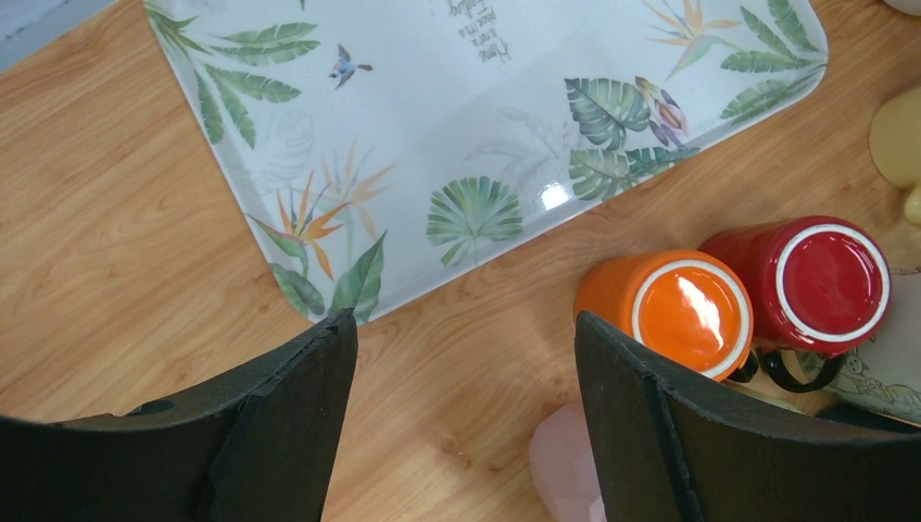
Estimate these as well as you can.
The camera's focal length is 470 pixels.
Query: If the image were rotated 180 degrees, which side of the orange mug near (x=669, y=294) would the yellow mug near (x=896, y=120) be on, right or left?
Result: left
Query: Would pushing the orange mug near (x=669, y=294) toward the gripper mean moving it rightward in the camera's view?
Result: no
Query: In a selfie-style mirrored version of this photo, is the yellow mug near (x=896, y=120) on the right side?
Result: no
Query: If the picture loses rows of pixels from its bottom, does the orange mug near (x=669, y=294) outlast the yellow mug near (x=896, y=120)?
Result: no
